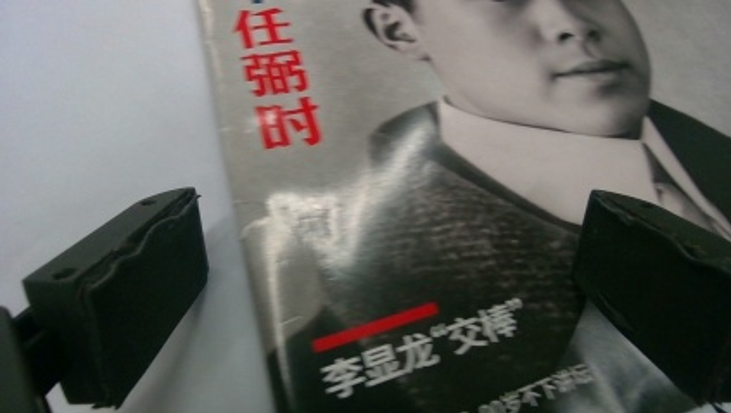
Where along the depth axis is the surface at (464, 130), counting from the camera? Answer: about 11.7 cm
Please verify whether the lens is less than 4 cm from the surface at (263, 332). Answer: no
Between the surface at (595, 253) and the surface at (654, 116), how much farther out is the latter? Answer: about 4.5 cm
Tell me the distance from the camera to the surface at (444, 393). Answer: about 8.6 cm
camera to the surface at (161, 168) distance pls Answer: about 10.8 cm
